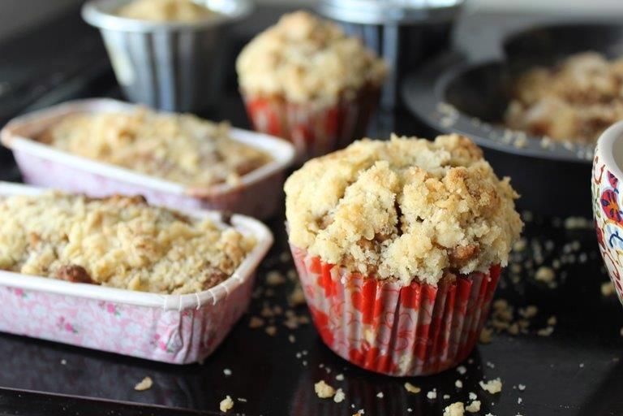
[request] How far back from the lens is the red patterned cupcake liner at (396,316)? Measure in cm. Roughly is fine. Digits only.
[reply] 37
